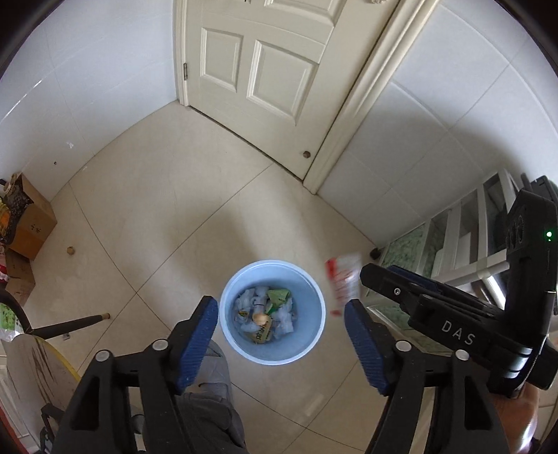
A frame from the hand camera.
the surface at 155,250 distance from viewpoint ... 680 millimetres
the surface at 193,118 distance from viewpoint ... 899 millimetres
the surface at 101,302 distance from viewpoint ... 562 millimetres
the surface at 146,218 distance from viewpoint ... 706 millimetres
the surface at 283,219 distance from viewpoint ... 824 millimetres
the surface at 254,215 distance from viewpoint ... 803 millimetres
distance camera to the surface at 96,292 ... 567 millimetres
